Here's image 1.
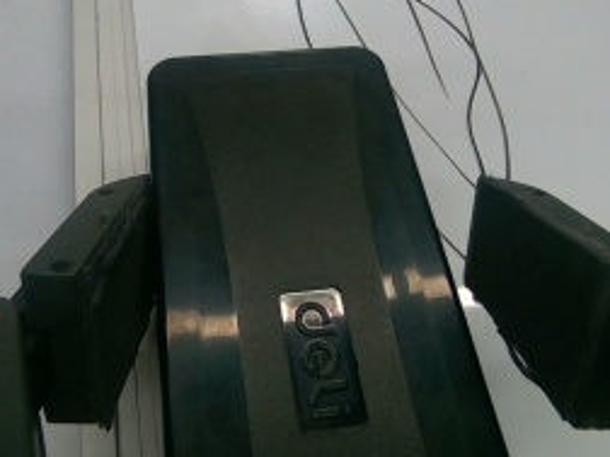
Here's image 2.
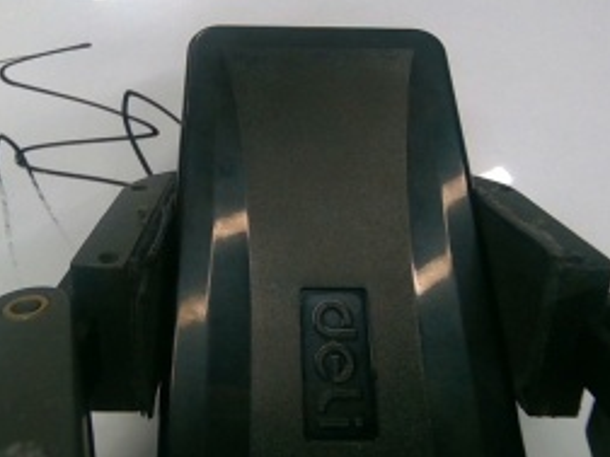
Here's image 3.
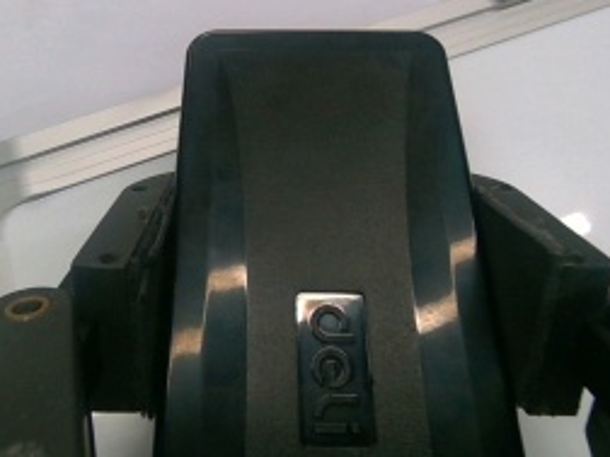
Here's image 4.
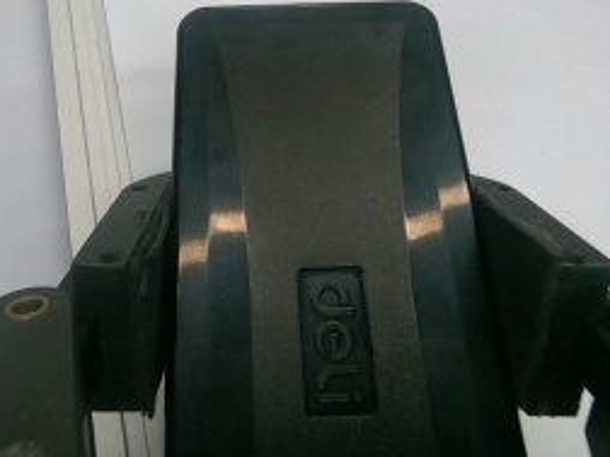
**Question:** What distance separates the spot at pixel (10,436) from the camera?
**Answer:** Approximately 48 mm.

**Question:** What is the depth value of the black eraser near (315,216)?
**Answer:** Approximately 84 mm.

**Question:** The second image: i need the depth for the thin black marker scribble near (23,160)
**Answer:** Approximately 120 mm.

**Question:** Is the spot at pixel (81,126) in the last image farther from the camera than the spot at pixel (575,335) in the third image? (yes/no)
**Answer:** Yes.

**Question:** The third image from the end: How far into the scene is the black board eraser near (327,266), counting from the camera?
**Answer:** Approximately 81 mm.

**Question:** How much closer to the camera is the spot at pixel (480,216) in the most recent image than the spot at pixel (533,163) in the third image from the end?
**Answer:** 43 mm.

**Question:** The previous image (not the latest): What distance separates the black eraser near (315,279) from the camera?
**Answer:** Approximately 80 mm.

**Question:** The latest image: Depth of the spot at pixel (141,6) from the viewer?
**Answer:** Approximately 163 mm.

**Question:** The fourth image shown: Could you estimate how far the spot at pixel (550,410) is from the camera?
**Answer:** Approximately 78 mm.

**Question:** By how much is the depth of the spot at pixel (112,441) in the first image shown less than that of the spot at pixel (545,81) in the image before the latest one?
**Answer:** 49 mm.

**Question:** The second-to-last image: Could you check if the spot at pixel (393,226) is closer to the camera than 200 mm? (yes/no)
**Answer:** Yes.

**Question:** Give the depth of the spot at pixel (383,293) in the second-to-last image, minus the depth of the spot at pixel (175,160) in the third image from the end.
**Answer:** -44 mm.

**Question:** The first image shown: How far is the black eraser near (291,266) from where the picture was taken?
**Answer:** Approximately 79 mm.

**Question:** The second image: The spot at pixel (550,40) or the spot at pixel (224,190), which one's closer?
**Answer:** The spot at pixel (224,190).

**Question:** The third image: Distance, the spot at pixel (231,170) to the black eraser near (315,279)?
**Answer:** Approximately 23 mm.

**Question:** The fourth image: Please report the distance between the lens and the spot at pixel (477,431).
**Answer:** Approximately 75 mm.

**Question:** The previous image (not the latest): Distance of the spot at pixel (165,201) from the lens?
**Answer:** Approximately 87 mm.

